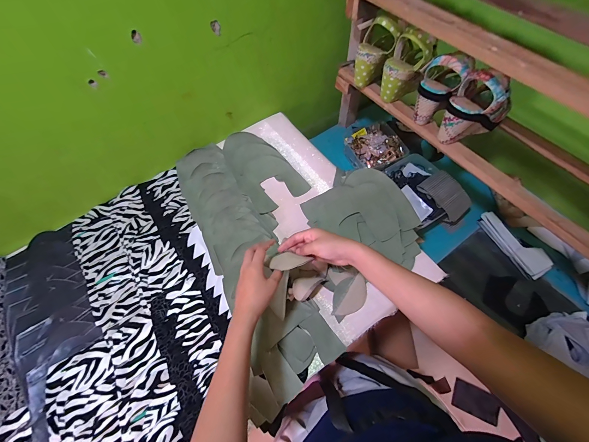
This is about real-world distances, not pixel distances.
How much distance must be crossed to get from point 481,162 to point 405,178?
9.53 inches

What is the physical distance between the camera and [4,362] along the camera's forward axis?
0.507 meters

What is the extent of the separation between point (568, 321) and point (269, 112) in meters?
0.907

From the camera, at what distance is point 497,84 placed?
0.462m

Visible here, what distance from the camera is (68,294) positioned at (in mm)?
550

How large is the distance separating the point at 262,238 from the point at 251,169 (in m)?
0.202

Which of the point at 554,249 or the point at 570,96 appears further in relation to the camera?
the point at 554,249

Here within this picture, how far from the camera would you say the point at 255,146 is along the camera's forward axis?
29.20 inches

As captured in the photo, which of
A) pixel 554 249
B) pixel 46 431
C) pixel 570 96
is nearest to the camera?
pixel 570 96

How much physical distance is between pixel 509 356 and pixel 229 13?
725mm

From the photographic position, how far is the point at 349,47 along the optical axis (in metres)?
0.745

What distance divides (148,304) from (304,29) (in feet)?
2.433

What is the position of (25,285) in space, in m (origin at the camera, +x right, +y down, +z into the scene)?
(-0.575, 0.138, 0.568)

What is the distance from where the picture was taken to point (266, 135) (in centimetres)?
76.0

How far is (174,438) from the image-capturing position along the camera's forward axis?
437 millimetres

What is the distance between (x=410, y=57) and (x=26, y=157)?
90.2 centimetres

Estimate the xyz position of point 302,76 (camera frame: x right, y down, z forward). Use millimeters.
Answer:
(23, -419, 771)

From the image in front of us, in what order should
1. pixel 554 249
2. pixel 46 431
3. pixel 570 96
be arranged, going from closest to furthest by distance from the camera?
1. pixel 570 96
2. pixel 46 431
3. pixel 554 249

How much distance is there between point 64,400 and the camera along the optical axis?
18.27 inches

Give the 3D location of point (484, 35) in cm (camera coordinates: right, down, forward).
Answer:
(31.1, -30.3, 43.5)

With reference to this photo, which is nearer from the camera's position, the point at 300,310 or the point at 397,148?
the point at 300,310

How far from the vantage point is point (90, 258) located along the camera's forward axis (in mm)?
597
